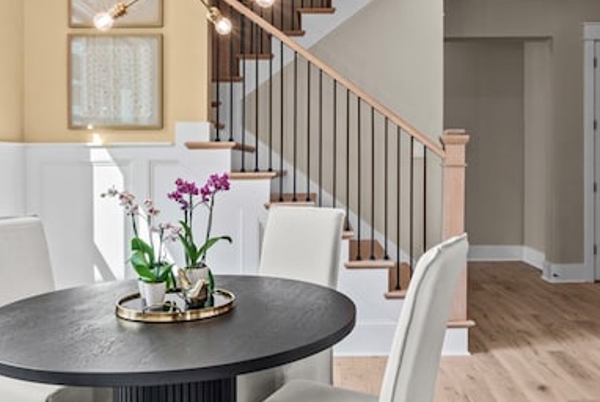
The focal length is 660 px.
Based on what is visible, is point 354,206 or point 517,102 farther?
point 517,102

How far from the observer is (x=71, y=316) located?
199 cm

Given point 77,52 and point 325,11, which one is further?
point 325,11

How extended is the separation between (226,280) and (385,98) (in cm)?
323

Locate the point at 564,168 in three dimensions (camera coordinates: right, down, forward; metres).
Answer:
(2.70, -0.33, 6.54)

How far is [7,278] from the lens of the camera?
100.0 inches

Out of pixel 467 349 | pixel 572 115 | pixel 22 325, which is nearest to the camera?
pixel 22 325

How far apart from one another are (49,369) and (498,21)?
601cm

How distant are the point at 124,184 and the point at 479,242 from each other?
499cm

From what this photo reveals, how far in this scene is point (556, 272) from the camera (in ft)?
21.5

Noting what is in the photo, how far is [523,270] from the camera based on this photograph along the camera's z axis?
23.3ft

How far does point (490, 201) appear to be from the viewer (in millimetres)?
7752

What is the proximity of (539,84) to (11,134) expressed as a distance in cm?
536

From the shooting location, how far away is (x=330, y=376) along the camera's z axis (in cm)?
265

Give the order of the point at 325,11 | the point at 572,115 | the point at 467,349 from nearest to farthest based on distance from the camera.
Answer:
1. the point at 467,349
2. the point at 325,11
3. the point at 572,115

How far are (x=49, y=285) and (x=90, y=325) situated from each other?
98 cm

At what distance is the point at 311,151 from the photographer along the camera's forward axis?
5.47 m

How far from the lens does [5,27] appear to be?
3.89 meters

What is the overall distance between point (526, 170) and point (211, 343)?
6.63 m

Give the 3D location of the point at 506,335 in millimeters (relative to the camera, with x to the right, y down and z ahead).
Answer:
(1429, 928, 4481)

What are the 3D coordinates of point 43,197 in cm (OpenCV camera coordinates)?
(-156, -3, 412)

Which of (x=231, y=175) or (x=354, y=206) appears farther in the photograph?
(x=354, y=206)

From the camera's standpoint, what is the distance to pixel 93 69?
4.09 m
